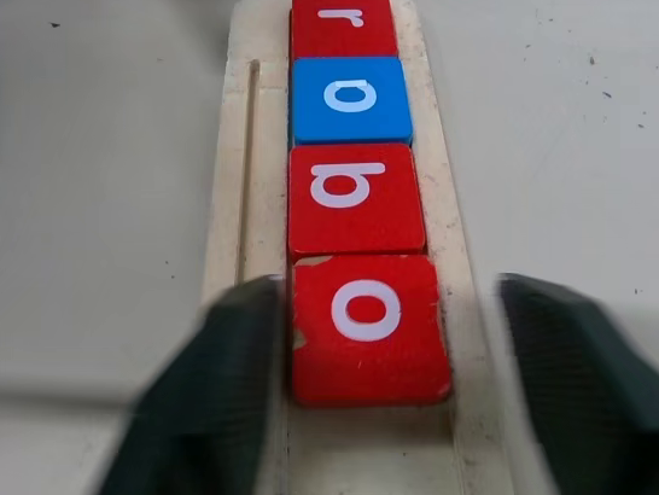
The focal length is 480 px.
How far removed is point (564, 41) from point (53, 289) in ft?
0.545

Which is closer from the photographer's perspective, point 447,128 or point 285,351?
point 285,351

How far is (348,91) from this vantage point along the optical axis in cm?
12.8

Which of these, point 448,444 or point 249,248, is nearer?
point 448,444

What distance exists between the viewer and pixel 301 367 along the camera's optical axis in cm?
9.0

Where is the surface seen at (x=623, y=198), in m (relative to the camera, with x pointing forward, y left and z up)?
(0.121, -0.077, 0.013)

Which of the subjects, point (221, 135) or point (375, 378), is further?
point (221, 135)

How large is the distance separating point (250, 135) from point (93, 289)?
5.4 centimetres

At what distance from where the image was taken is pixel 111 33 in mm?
154

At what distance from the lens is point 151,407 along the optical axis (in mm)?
69

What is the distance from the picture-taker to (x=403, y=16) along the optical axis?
151 millimetres

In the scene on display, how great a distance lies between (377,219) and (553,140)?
0.062 meters

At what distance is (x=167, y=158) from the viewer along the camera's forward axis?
129mm

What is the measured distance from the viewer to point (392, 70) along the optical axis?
13.2 centimetres

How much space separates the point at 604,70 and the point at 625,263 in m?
0.071

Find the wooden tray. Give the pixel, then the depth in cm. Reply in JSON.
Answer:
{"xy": [235, 192], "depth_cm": 11.9}

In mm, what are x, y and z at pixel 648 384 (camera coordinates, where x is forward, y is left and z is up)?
(65, -45, -19)

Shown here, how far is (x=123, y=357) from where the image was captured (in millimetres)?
102
